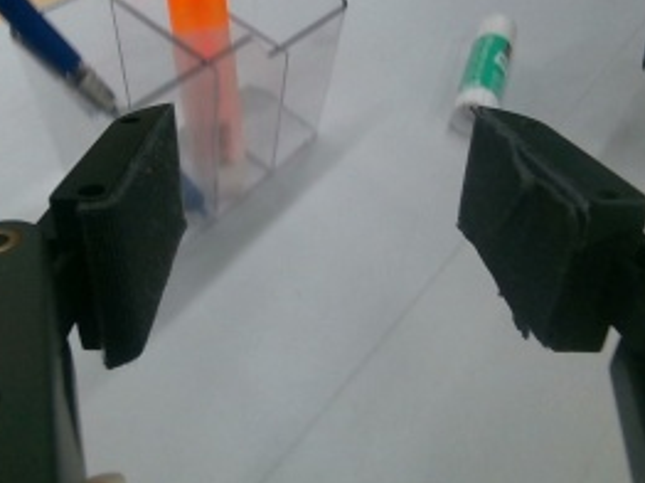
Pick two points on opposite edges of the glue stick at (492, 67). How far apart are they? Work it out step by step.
Real size ≈ 2.3 cm
Opposite edges: (468, 60), (506, 71)
Size in the image = √((506 - 468)² + (71 - 60)²) = 40 px
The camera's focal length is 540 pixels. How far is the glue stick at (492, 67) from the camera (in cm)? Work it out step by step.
Distance from the camera = focal length · real size / size in the image = 540 · 2.3 / 40 = 31.1 cm
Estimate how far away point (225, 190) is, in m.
0.255
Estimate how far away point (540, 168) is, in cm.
8.7
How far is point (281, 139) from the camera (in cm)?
26.9
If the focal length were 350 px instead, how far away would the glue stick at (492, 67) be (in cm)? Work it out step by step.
Distance from the camera = focal length · real size / size in the image = 350 · 2.3 / 40 = 20.1 cm
